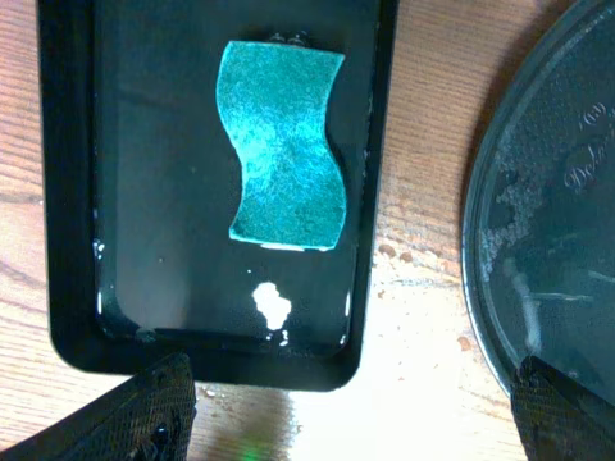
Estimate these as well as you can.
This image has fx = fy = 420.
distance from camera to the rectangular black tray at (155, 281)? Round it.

approximately 11 inches

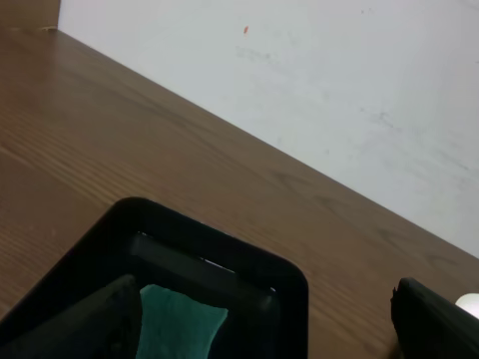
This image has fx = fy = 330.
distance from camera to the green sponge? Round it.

approximately 9 inches

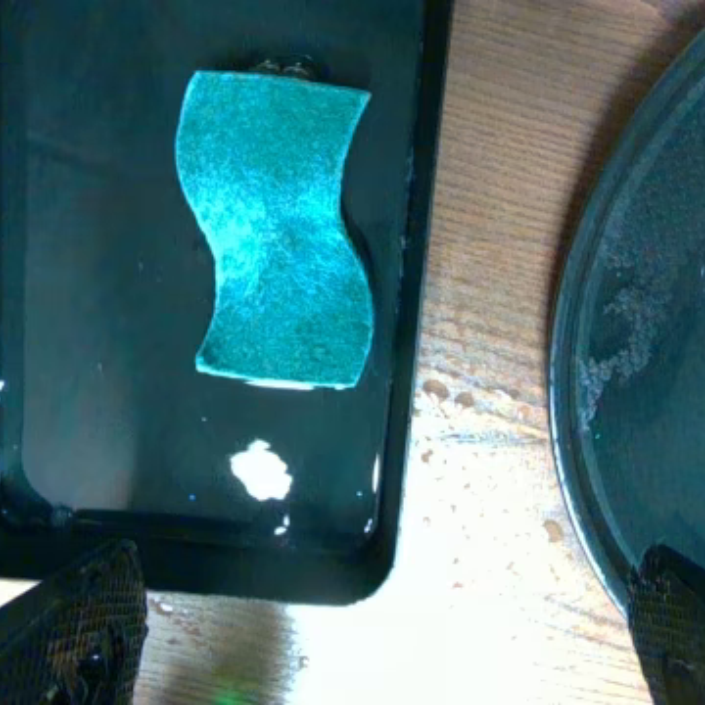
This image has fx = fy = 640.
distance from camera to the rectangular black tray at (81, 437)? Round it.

approximately 11 inches

